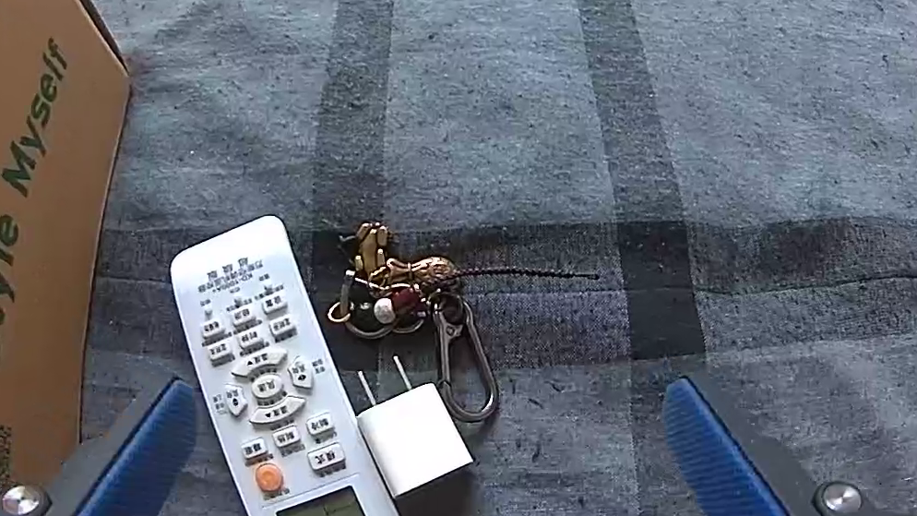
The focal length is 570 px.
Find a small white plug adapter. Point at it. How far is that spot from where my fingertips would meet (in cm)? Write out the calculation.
Where the fingertips would meet: at (439, 370), depth ≈ 12.9 cm
Small white plug adapter: at (413, 442), depth ≈ 16.2 cm
Forward = object depth - fingertip depth = 16.2 - 12.9 = 3.3 cm
Right of the fingertips ≈ -0.7 cm
Down from the fingertips ≈ 3.3 cm
Distance = √(forward² + right² + down²) = √(3.3² + (-0.7)² + 3.3²) = 4.7 cm
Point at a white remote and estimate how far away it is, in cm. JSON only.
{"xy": [279, 396], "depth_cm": 17.5}
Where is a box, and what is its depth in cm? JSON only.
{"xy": [12, 258], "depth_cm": 15.4}
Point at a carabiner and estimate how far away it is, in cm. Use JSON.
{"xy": [488, 377], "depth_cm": 18.9}
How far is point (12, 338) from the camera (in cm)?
14.8
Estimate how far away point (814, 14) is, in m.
0.250
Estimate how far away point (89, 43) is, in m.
0.209
